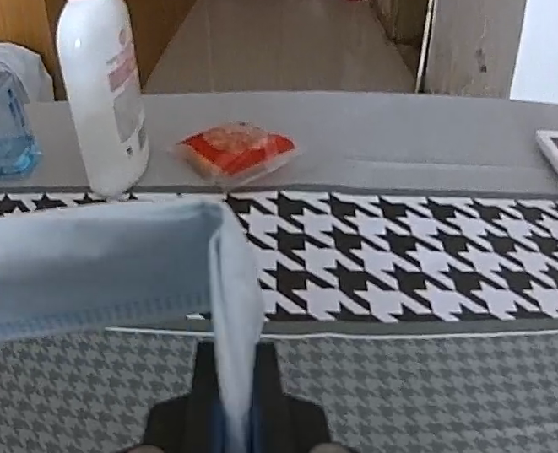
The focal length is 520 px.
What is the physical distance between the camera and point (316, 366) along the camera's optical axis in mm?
256

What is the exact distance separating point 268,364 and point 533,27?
1.337 metres

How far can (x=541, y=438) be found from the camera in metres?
0.218

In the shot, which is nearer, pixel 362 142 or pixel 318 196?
pixel 318 196

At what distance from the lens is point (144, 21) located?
7.177ft

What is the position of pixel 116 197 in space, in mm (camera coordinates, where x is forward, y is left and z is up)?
(367, 119, 21)

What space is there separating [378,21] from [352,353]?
3094 millimetres

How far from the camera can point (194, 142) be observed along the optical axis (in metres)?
0.392

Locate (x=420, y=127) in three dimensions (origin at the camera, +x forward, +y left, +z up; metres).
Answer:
(0.446, -0.128, 0.088)

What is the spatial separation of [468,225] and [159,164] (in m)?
0.238

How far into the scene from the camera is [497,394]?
0.240 m

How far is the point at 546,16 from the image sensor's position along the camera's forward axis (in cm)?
111.3

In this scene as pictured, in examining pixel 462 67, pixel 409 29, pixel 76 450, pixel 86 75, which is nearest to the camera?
pixel 76 450

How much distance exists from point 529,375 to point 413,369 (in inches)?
2.62

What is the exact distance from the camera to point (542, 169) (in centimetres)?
39.9

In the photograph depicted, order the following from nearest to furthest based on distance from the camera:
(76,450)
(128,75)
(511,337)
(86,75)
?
1. (76,450)
2. (511,337)
3. (86,75)
4. (128,75)

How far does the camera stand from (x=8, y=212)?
0.355 meters

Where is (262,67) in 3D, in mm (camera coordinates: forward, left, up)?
(2420, 74, 769)

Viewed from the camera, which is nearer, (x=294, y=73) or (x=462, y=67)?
(x=462, y=67)

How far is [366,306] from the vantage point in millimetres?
288

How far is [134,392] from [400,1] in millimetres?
2737

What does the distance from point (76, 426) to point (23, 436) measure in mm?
29

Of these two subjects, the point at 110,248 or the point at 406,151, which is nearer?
the point at 110,248
